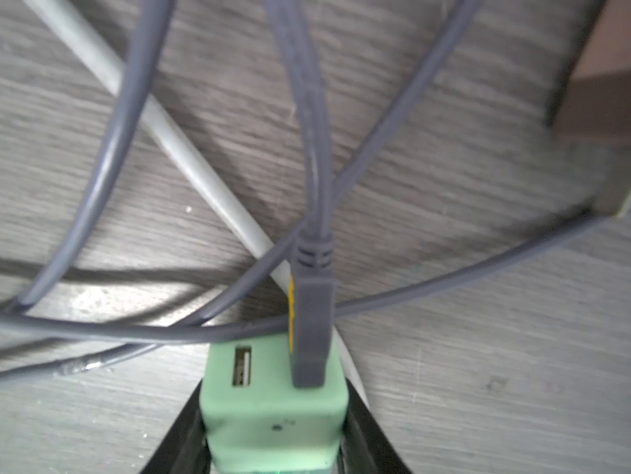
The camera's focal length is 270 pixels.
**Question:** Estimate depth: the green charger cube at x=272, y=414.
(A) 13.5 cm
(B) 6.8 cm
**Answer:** (B) 6.8 cm

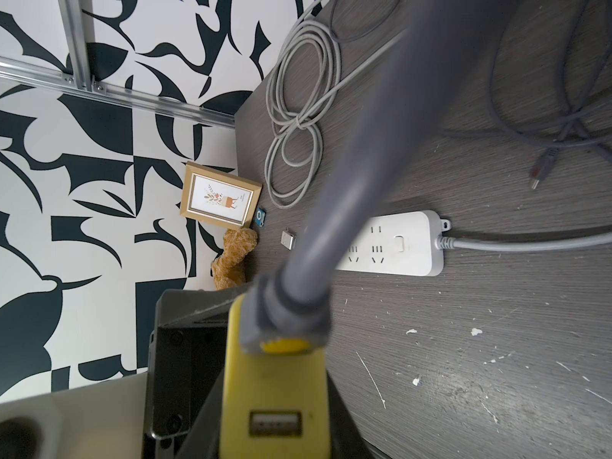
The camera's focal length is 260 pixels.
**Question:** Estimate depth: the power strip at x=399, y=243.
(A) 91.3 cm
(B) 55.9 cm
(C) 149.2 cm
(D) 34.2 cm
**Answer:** (D) 34.2 cm

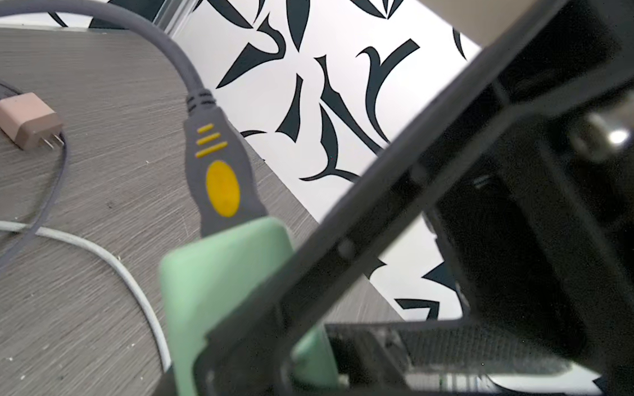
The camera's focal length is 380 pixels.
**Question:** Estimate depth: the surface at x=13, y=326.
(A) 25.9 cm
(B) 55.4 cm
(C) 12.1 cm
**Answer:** (A) 25.9 cm

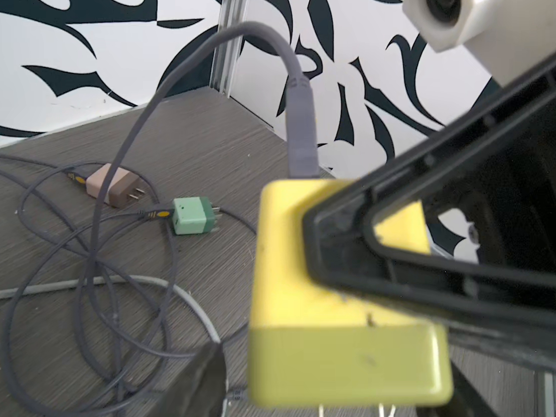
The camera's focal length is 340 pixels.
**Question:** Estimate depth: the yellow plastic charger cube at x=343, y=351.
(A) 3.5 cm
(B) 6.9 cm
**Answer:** (B) 6.9 cm

